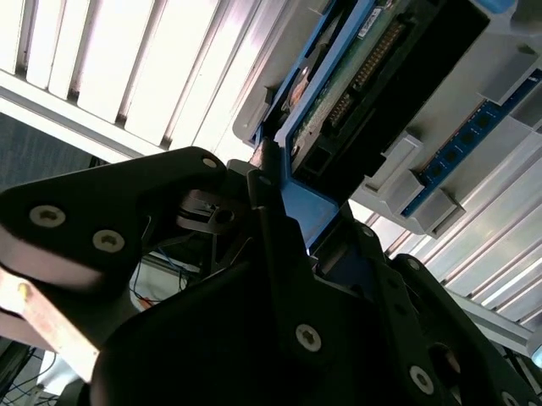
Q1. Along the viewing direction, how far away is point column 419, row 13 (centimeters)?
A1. 9.3 cm

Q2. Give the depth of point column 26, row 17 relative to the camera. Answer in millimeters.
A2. 238 mm

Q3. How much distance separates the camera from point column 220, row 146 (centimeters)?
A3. 28.6 cm

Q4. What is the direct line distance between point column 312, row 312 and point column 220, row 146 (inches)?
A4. 9.1 in

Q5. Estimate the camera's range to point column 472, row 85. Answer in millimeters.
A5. 246 mm

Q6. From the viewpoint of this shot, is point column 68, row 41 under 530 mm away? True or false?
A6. True

